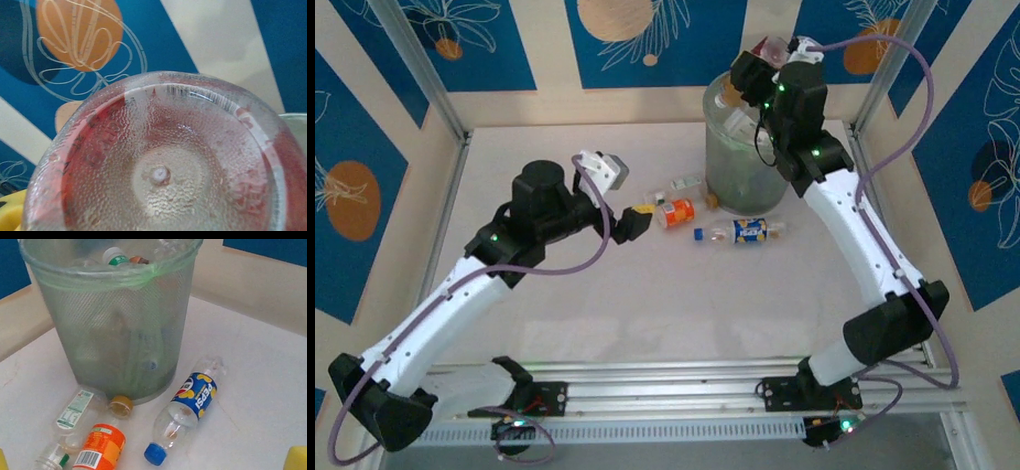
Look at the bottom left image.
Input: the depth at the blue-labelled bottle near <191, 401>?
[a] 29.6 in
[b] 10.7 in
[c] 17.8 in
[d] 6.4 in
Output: [c]
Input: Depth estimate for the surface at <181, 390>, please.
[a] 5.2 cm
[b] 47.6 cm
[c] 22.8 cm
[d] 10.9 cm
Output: [b]
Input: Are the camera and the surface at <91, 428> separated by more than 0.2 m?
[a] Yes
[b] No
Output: [a]
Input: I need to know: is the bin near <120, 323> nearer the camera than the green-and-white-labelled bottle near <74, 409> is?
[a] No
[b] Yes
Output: [b]
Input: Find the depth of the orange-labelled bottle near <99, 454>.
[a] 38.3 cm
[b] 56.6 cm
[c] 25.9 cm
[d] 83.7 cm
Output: [a]
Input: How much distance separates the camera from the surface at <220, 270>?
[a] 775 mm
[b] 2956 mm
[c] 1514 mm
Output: [a]
